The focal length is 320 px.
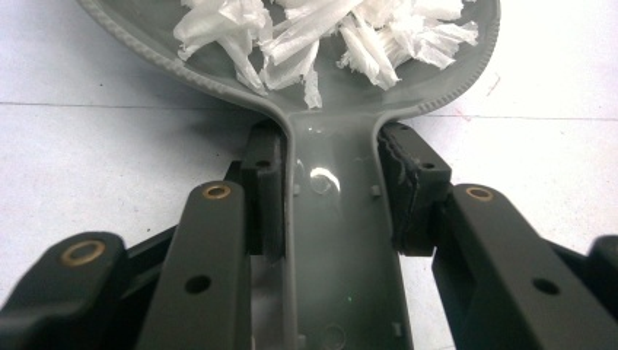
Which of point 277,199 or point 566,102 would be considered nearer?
point 277,199

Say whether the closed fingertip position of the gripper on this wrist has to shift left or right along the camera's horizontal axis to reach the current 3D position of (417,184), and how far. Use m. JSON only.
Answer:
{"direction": "right", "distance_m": 0.022}

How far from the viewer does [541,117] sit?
165mm

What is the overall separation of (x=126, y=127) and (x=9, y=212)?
3.8 cm

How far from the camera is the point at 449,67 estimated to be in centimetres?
11.8

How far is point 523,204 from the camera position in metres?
0.142

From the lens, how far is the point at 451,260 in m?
0.074

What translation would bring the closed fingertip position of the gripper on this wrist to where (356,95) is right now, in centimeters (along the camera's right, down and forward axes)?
(1.2, -2.4, 0.6)

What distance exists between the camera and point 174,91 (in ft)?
0.368

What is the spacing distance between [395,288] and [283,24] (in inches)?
3.56

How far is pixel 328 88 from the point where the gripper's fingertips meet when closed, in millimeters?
27

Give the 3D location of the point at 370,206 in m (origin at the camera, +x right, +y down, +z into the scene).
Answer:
(0.017, 0.009, 0.087)

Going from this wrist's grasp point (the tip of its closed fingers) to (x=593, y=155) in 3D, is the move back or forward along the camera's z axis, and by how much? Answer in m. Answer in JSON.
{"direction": "forward", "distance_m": 0.059}

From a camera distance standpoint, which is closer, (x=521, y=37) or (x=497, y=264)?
(x=497, y=264)

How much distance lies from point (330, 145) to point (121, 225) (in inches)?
2.61

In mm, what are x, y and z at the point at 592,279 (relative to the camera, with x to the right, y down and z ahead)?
(56, 20, 62)

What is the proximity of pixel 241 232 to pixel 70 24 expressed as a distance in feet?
0.344

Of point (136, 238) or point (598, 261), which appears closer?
point (598, 261)

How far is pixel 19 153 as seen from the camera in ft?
0.302

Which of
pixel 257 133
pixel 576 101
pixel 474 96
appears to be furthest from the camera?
pixel 576 101

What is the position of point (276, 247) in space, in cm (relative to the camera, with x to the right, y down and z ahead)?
(-0.8, 1.8, 8.1)

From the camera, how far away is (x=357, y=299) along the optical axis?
0.076 meters

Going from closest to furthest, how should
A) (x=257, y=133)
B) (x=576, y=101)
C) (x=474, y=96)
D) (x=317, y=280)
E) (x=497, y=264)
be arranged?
(x=497, y=264) → (x=317, y=280) → (x=257, y=133) → (x=474, y=96) → (x=576, y=101)

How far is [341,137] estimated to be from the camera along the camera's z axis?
0.095 m

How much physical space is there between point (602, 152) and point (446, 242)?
0.520 feet

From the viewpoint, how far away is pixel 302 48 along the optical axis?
0.108 meters
